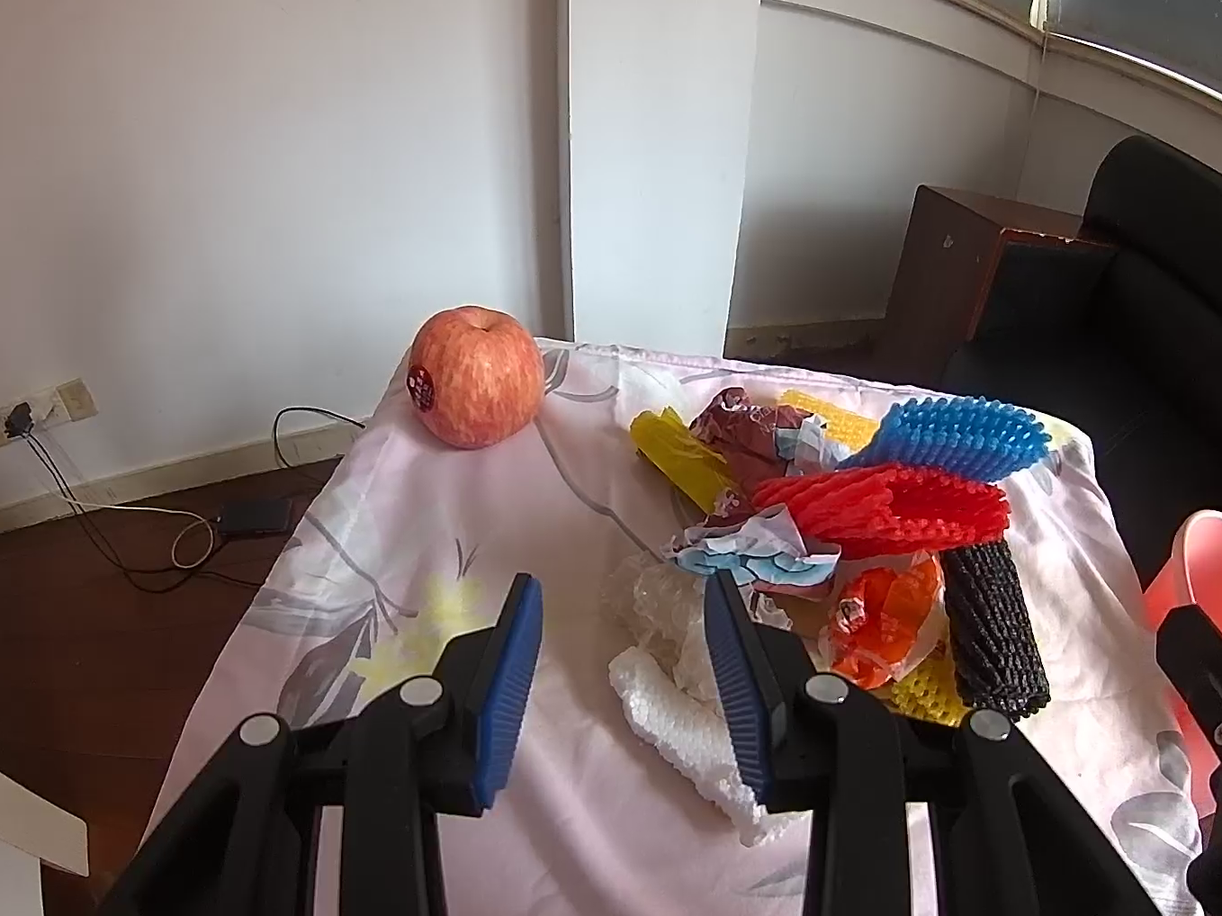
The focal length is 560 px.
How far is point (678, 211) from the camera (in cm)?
78.8
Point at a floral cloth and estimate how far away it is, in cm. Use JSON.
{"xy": [451, 523], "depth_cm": 28.0}
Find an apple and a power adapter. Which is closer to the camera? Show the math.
Apple: pixel (475, 376), depth ≈ 28.6 cm
Power adapter: pixel (253, 516), depth ≈ 86.7 cm
Compare the depths: 28.6 < 86.7
Closer: apple
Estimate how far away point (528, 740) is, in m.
0.197
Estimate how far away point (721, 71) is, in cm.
64.7
